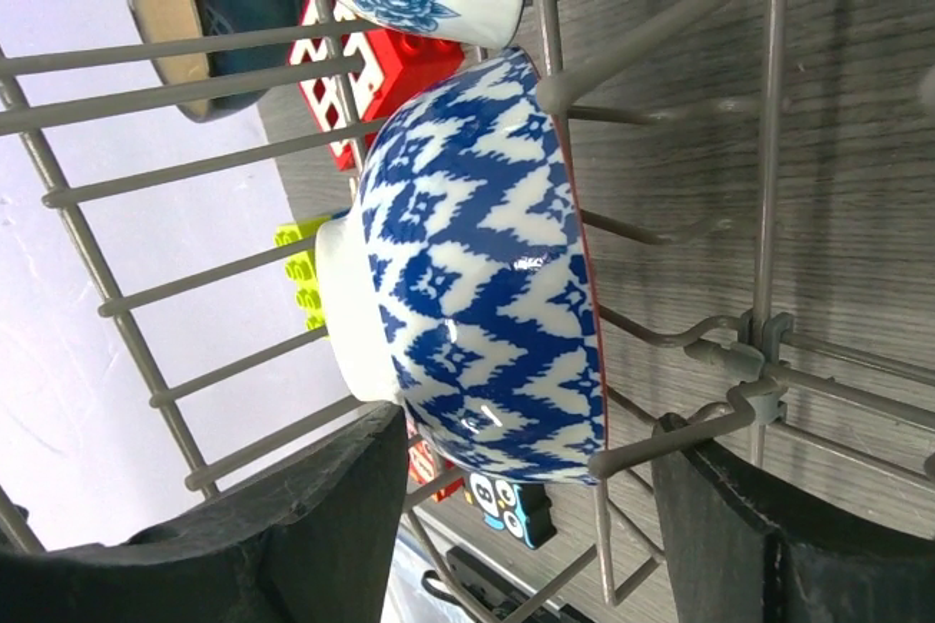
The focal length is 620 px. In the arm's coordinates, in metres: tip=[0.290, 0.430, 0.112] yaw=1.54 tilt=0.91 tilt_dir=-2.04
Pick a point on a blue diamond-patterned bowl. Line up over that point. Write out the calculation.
Blue diamond-patterned bowl: pixel (474, 239)
Where the gripper would land: (528, 426)
Gap right in the image ≈ 0.000 m
Gap up in the image ≈ 0.050 m
Image right, in the arm's axes = (cos(yaw), sin(yaw)) = (cos(1.54), sin(1.54)) = (0.031, 1.000)
Image up, in the arm's axes = (-sin(yaw), cos(yaw)) = (-1.000, 0.031)
Move = gap right × image right + gap up × image up = 0.000 × (0.031, 1.000) + 0.050 × (-1.000, 0.031) = (-0.050, 0.002) m
Target = tip + move = (0.290, 0.430) + (-0.050, 0.002) = (0.240, 0.432) m
Length of the move = √((-0.050)² + 0.002²) = 0.050 m
Lined up to begin with (within 0.02 m)? 0.050 ≥ 0.02, so no
